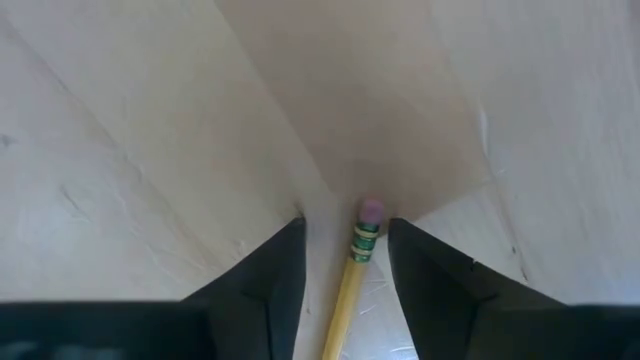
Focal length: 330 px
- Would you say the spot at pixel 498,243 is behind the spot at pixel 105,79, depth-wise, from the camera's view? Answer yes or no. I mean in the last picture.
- yes
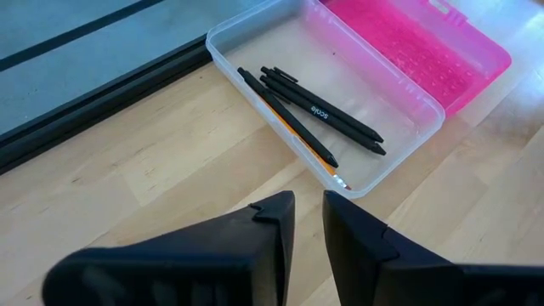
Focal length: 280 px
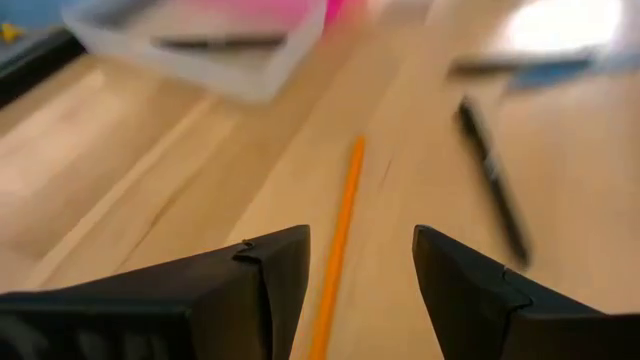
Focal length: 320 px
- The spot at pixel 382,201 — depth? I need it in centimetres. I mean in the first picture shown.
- 10.3 cm
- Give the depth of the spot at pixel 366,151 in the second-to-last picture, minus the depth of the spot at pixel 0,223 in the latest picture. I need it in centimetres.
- 7.3 cm
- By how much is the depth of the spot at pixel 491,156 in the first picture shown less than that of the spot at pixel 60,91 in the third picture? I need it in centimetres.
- 18.3 cm
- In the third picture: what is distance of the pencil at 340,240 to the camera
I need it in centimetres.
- 18.9 cm
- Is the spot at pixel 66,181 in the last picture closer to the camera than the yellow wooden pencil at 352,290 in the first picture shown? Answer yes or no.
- no
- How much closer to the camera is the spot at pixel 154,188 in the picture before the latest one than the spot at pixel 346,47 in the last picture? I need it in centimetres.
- 8.4 cm
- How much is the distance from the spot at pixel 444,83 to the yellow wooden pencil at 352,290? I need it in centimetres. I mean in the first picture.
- 7.2 cm
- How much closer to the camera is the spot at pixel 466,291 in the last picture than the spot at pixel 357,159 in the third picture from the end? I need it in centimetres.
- 2.8 cm
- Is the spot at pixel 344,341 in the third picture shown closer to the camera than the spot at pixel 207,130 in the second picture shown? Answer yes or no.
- yes
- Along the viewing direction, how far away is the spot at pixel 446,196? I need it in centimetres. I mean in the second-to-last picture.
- 25.8 cm
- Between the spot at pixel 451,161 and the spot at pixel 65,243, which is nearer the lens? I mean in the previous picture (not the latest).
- the spot at pixel 65,243
